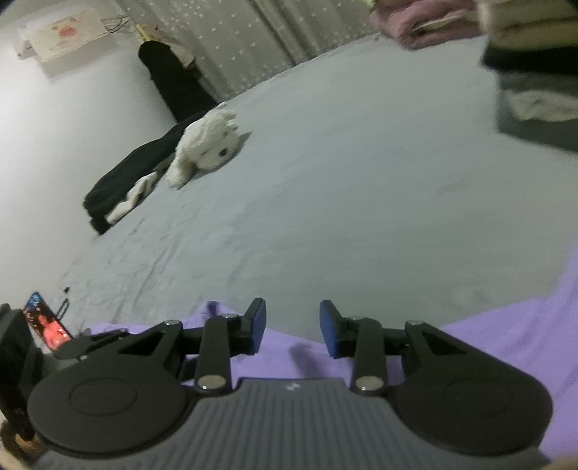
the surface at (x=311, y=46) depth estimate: 183.1 cm.
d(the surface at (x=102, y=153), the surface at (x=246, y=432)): 232.0 cm.
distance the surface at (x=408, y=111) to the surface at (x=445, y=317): 31.8 cm.
